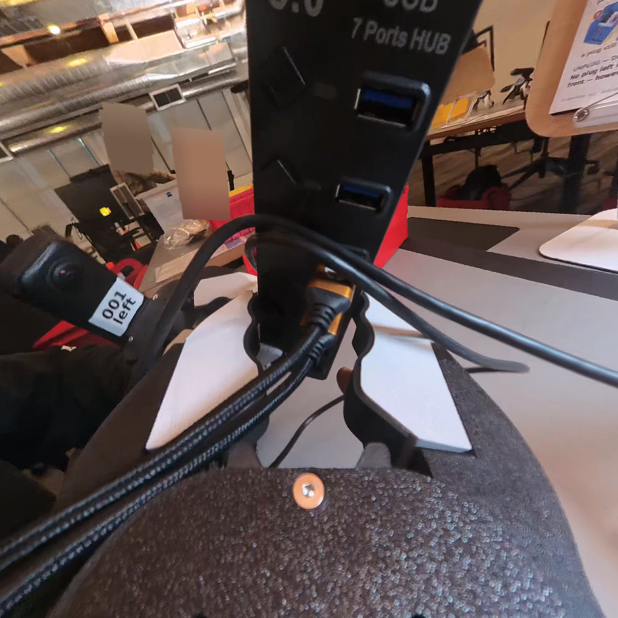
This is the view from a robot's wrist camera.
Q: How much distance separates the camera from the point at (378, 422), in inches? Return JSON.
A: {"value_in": 2.6}
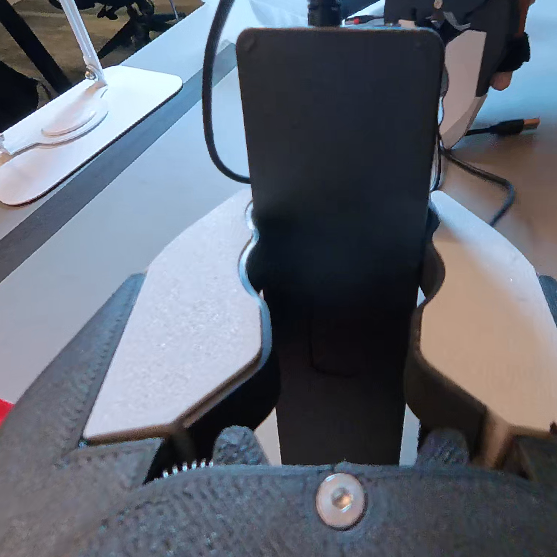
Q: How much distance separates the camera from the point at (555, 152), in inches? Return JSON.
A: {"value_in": 10.2}
